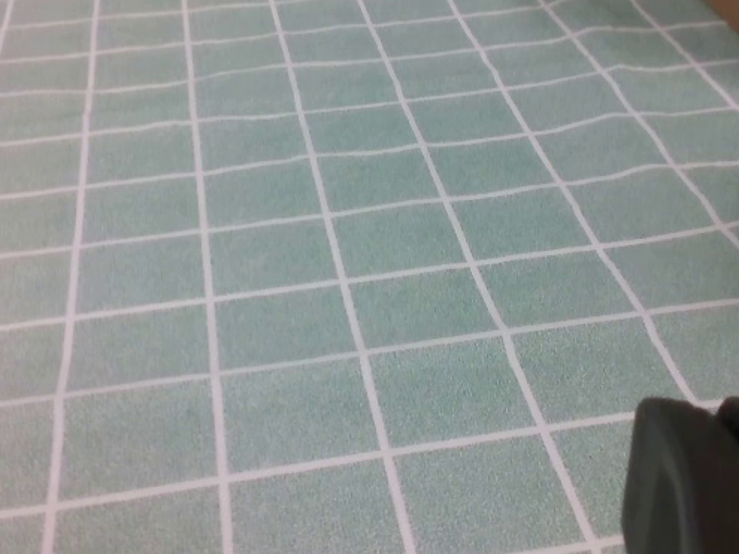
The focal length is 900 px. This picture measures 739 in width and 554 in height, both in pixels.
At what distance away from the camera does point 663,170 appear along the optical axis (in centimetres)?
36.8

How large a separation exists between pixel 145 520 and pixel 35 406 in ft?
0.195

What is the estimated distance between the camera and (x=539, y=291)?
1.031 feet

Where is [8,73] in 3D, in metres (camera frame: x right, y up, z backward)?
(-0.176, 0.099, -0.441)

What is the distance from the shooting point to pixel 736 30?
45.9 cm

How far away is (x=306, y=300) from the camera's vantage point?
1.031ft

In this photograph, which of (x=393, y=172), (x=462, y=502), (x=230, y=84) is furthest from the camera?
(x=230, y=84)

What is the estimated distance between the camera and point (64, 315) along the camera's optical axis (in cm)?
31.1

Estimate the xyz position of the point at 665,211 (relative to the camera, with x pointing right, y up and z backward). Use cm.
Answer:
(11.3, 2.5, -34.7)

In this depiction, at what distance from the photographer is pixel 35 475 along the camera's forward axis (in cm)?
26.0

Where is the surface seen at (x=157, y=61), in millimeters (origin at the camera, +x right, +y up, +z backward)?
(-106, 108, -450)

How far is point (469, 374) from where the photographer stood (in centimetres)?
28.6

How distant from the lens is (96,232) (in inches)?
13.63

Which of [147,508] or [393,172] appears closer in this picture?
[147,508]

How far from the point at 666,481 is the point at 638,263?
9.44 inches

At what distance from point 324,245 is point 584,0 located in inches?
9.69

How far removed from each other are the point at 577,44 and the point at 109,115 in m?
0.230

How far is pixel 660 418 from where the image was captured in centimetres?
10.4

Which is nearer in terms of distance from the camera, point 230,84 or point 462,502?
point 462,502

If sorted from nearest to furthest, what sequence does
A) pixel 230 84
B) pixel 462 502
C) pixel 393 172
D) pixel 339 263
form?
pixel 462 502 < pixel 339 263 < pixel 393 172 < pixel 230 84

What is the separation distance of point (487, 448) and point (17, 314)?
6.61 inches

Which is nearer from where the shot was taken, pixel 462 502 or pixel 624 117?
pixel 462 502

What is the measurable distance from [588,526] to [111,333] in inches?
6.49
